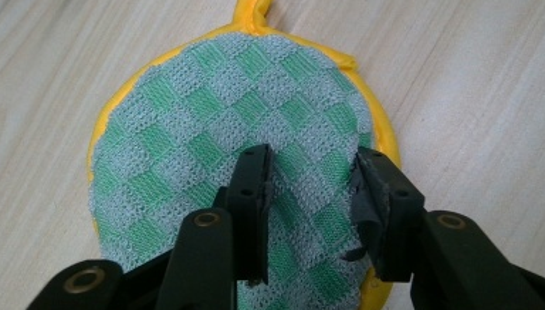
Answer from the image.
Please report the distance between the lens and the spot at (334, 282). I'd say 104 mm.
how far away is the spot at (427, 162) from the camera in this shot 120 mm, roughly.
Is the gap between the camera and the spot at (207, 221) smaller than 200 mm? Yes
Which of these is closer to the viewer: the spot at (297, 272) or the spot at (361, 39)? Closer: the spot at (297, 272)
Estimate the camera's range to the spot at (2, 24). Depth: 156 mm.
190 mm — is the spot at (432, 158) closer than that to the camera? Yes
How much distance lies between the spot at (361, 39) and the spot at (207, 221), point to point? Roughly 102 mm in a straight line.
